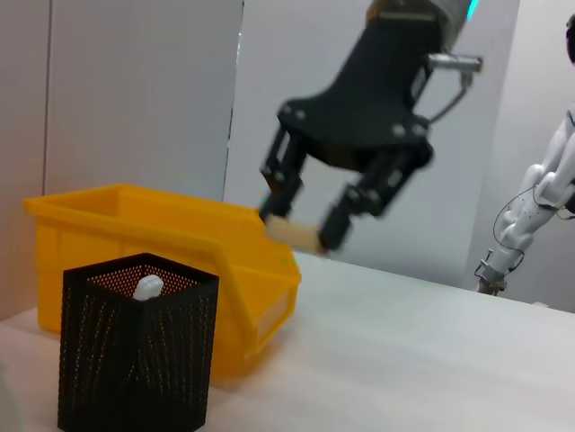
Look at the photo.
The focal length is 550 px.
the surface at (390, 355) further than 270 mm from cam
yes

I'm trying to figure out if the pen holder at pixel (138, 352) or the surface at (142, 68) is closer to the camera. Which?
Of the pen holder at pixel (138, 352) and the surface at (142, 68), the one in front from the camera's view is the pen holder at pixel (138, 352).

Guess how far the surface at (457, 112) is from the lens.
The image puts the surface at (457, 112) at a depth of 798 mm.

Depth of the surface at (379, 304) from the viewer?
Along the camera's viewing axis, the surface at (379, 304) is 680 mm out.

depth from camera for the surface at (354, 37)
The depth of the surface at (354, 37) is 817 mm.

